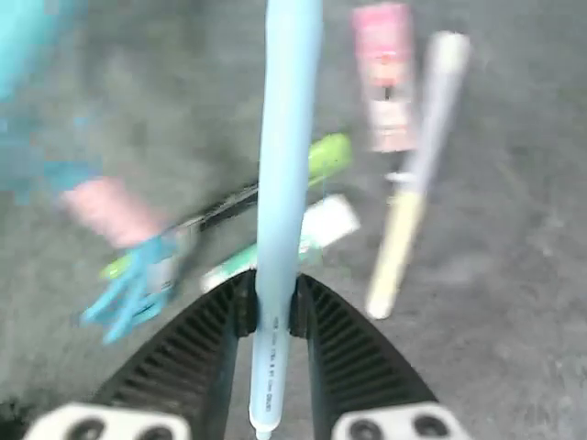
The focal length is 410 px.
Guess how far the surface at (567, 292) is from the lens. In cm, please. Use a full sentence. Relative to the camera, the surface at (567, 292) sits at a depth of 22.9 cm.
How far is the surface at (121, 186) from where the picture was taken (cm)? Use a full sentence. Measured from the camera, the surface at (121, 186) is 20.8 cm away.
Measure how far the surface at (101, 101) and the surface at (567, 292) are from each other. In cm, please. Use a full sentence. The 3D distance between the surface at (101, 101) and the surface at (567, 292) comes to 26.1 cm.
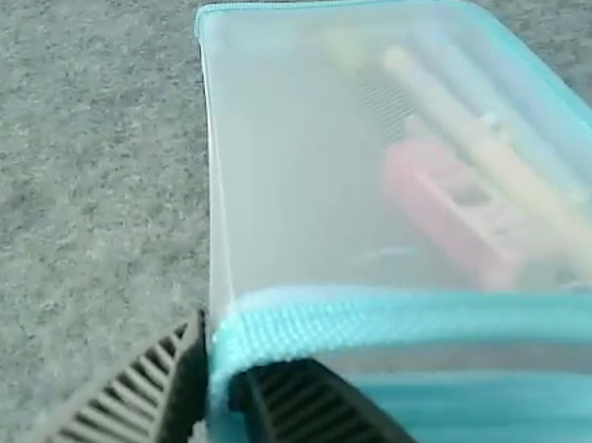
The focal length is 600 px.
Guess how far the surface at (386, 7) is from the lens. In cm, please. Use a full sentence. Relative to the camera, the surface at (386, 7) sits at a depth of 25.5 cm.
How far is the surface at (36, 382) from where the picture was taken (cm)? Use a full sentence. Measured from the camera, the surface at (36, 382) is 18.8 cm away.
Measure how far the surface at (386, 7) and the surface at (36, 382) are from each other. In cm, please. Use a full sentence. The 3D distance between the surface at (386, 7) and the surface at (36, 382) comes to 19.6 cm.
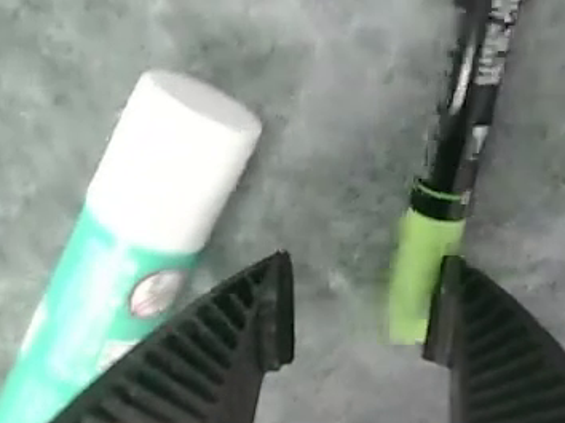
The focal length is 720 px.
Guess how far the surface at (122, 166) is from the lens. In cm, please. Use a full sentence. Relative to the camera, the surface at (122, 166) sits at a depth of 11.0 cm.
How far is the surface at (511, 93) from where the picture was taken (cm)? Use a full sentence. Measured from the camera, the surface at (511, 93) is 11.6 cm away.
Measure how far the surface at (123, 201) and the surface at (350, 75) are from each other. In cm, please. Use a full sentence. The 3D distance between the surface at (123, 201) and the surface at (350, 75) comes to 4.1 cm.
